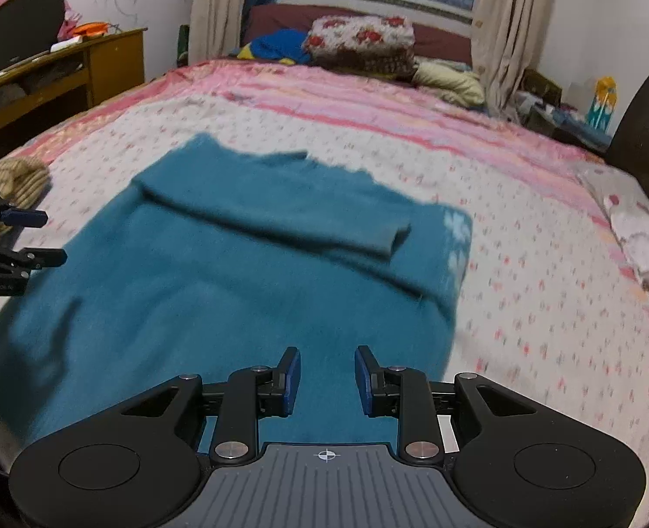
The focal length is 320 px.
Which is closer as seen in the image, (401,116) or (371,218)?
(371,218)

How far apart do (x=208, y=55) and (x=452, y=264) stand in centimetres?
245.1

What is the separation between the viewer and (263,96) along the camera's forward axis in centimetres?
80.3

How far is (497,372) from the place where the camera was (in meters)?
0.277

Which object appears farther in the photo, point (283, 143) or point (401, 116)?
point (401, 116)

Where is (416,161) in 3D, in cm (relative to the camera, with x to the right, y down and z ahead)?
(17.9, -20.0, 59.7)

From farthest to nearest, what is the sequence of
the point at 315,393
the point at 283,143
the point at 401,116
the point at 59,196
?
the point at 401,116
the point at 283,143
the point at 59,196
the point at 315,393

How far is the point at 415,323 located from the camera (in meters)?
0.289

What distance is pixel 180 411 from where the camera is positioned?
66mm

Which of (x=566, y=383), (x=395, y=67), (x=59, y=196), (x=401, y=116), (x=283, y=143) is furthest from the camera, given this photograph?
(x=395, y=67)

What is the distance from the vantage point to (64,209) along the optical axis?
365 millimetres

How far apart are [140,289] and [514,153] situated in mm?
926

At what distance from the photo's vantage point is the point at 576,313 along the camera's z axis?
1.157 ft

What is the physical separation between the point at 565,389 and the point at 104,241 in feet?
1.795

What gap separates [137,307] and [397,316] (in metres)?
0.246

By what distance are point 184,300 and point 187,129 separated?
45.2cm

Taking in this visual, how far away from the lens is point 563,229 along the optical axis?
20.82 inches

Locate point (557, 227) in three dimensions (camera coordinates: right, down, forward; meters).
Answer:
(0.464, -0.078, 0.528)

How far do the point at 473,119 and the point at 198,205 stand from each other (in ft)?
3.066

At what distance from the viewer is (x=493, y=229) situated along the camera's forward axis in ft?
1.524

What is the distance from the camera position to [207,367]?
0.240 meters

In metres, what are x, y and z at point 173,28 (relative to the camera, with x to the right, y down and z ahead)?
(-1.169, -1.833, 1.824)
